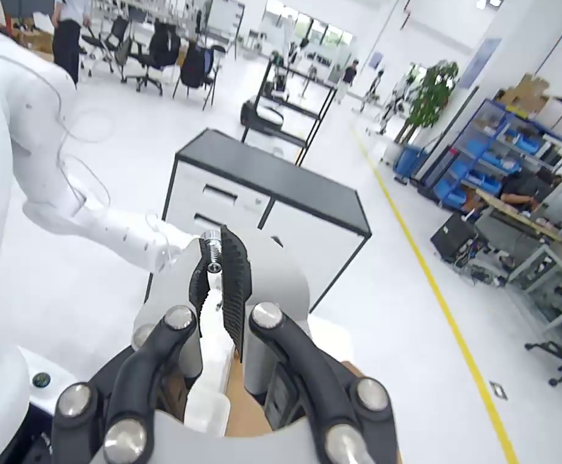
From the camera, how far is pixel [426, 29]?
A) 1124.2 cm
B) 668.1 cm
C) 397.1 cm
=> B
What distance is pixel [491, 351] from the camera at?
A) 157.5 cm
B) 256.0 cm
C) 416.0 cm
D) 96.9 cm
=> B
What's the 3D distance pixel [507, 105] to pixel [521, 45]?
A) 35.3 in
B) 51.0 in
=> A
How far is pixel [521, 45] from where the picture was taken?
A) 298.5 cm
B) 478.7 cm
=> B
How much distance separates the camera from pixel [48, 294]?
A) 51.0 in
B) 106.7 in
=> A
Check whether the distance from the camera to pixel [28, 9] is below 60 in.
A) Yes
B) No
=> B
